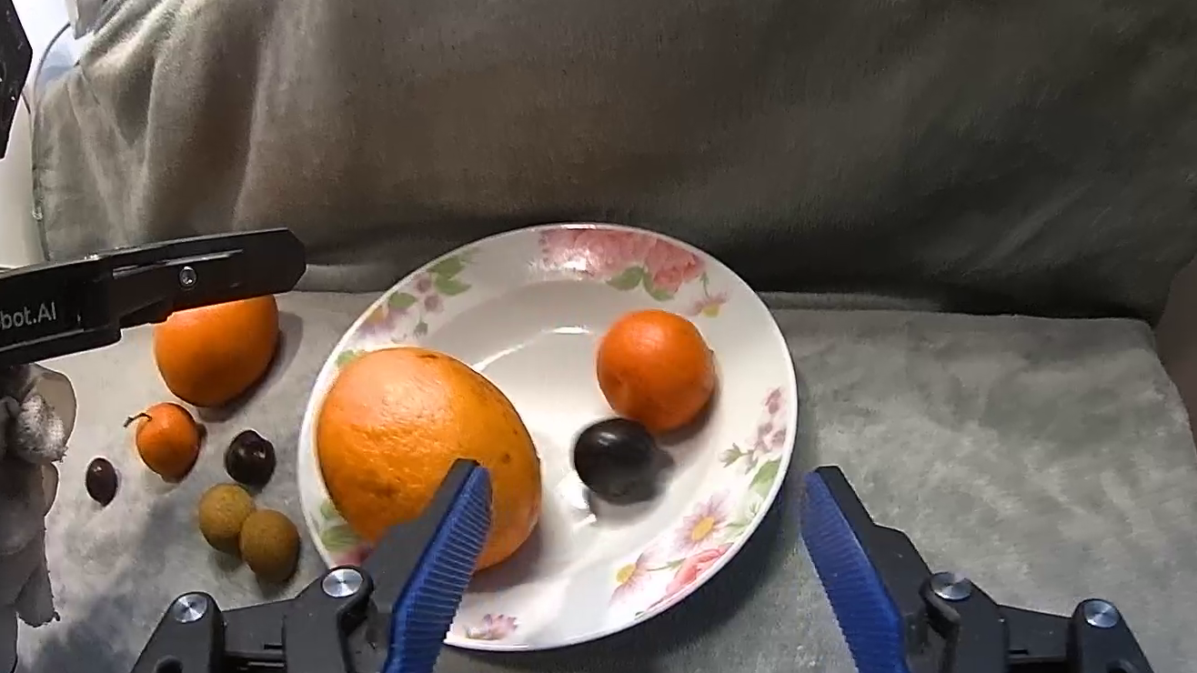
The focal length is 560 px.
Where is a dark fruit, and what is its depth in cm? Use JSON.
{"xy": [618, 458], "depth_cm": 16.5}
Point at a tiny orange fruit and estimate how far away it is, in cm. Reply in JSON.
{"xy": [654, 359], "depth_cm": 17.9}
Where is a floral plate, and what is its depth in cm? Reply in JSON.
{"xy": [523, 306], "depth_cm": 23.8}
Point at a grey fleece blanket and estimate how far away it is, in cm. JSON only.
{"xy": [947, 85], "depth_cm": 16.8}
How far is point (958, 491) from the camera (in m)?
0.169
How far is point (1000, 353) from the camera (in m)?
0.208
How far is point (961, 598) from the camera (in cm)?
6.5
